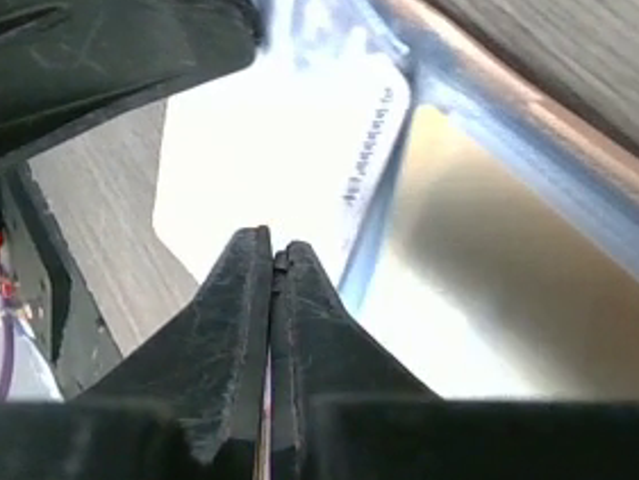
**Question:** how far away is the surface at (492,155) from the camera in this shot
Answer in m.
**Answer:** 0.136 m.

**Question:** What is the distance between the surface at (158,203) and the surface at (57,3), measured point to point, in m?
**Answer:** 0.113 m.

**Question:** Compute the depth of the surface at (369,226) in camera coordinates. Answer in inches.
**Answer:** 6.5 in.

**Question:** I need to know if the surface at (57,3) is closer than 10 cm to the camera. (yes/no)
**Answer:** No.

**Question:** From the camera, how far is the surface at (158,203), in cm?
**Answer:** 26.4 cm.

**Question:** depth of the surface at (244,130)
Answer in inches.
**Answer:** 7.8 in.

